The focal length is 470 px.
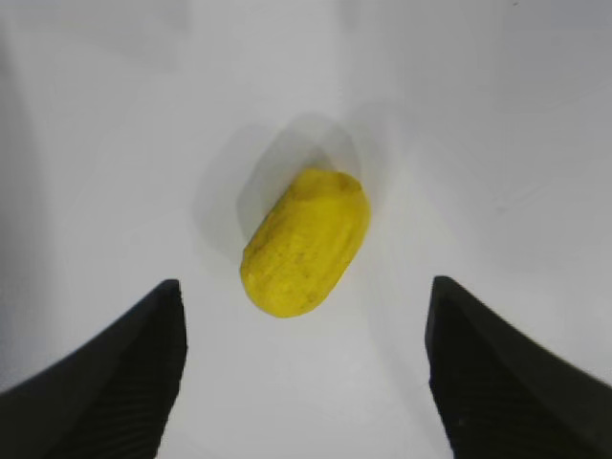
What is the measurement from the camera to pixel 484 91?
0.220 metres

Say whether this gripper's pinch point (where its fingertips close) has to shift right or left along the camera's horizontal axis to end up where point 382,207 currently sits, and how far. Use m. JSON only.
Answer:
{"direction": "right", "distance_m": 0.038}

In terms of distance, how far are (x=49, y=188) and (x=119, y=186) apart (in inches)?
1.29

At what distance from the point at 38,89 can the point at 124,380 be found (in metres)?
0.181

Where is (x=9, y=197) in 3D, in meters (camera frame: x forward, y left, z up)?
(0.227, 0.143, 0.007)

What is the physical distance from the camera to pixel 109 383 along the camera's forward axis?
76 millimetres

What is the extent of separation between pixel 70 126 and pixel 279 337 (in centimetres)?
14.7

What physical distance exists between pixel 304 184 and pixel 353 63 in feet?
0.201

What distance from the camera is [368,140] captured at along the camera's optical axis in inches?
8.84

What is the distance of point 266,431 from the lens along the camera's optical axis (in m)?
0.267

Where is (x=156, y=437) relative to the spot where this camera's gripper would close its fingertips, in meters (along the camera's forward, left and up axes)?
(-0.022, 0.031, -0.022)

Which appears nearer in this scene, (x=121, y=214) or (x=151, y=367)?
(x=151, y=367)

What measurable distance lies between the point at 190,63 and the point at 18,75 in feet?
0.255

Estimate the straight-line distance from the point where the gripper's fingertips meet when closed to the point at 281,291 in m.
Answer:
0.077

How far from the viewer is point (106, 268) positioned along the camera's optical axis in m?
0.238

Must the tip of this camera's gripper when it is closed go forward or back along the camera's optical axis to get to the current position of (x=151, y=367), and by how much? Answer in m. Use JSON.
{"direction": "back", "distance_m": 0.026}

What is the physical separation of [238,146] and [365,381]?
0.145 metres

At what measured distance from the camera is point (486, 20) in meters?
0.211

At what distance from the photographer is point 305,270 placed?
7.65 inches

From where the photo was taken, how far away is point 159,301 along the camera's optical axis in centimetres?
10.1

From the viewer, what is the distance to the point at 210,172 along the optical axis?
0.744 feet

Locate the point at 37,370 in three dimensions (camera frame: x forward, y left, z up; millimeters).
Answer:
(252, 144, -85)

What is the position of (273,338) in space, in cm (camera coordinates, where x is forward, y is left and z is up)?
(25.2, 1.8, -6.8)

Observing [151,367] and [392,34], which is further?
[392,34]
